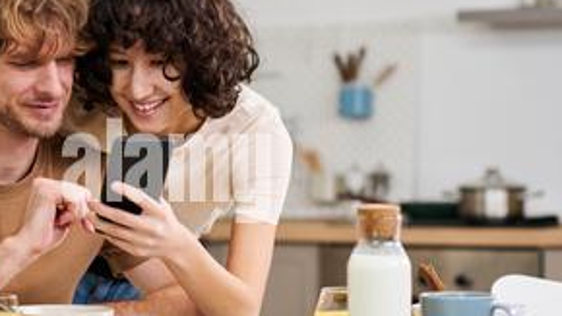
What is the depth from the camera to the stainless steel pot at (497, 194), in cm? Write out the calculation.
Edges: (457, 192), (529, 192)
Physical size across the view ≈ 22.8 cm
Size in the image = 529 - 457 = 72 px
Focal length ≈ 1410 px
Depth = focal length · physical size / size in the image = 1410 · 22.8 / 72 = 446.5 cm
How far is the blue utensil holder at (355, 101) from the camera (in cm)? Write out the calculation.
Edges: (356, 83), (356, 120)
Physical size across the view ≈ 13.5 cm
Size in the image = 120 - 83 = 37 px
Depth = focal length · physical size / size in the image = 1410 · 13.5 / 37 = 514.5 cm
